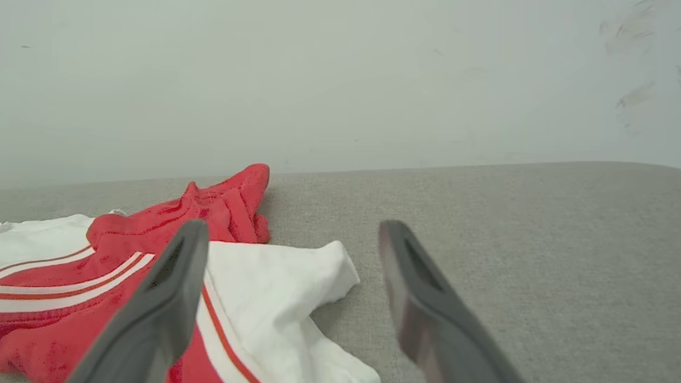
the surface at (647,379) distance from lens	0.232 meters
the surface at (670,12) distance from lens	0.563 meters
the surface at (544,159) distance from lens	0.653 meters
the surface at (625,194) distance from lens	0.414 meters
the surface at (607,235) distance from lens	0.348 meters
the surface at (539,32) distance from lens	0.580 meters
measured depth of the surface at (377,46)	0.592 meters
